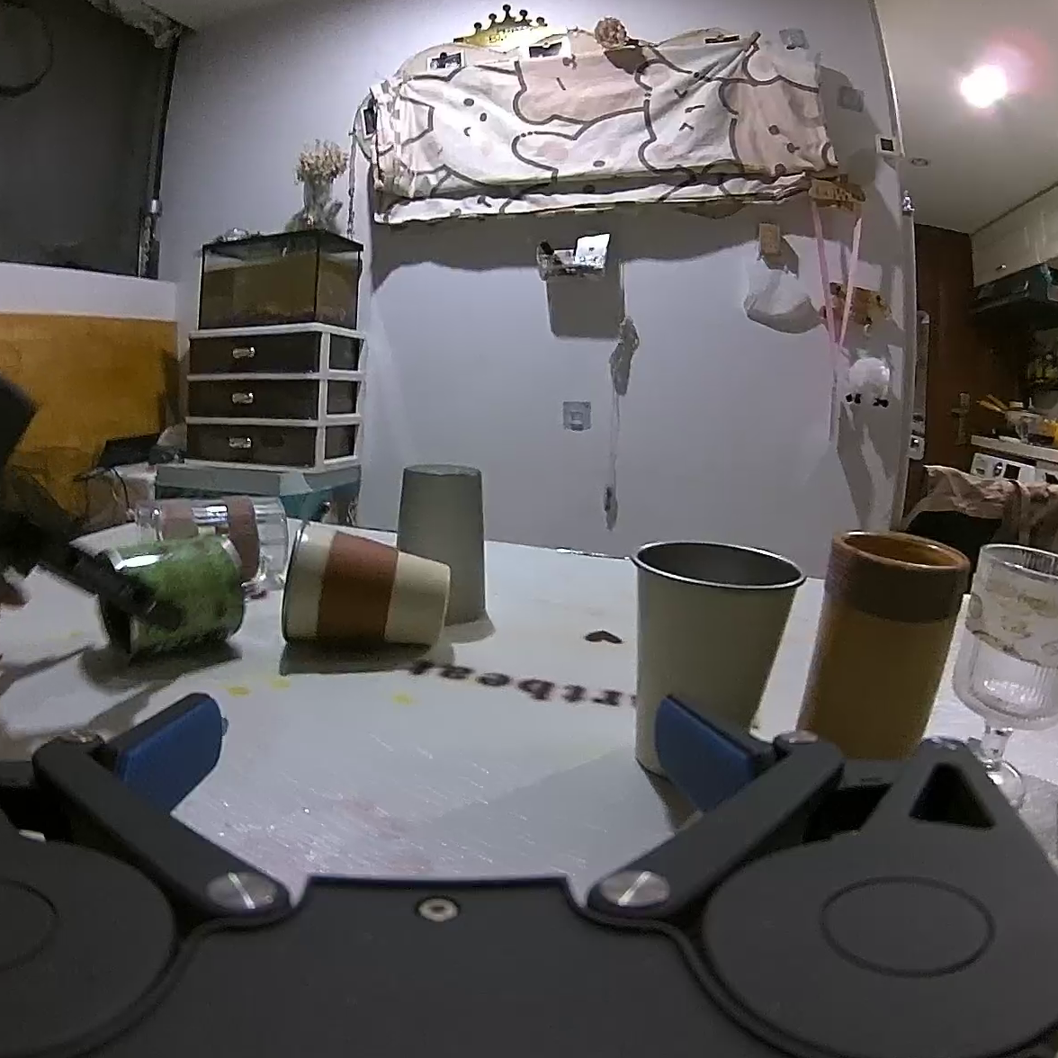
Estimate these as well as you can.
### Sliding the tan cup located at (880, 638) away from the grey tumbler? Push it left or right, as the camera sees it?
right

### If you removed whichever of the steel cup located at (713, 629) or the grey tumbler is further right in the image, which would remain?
the grey tumbler

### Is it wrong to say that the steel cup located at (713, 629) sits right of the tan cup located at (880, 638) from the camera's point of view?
yes

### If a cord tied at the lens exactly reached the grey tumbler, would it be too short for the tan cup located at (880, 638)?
no

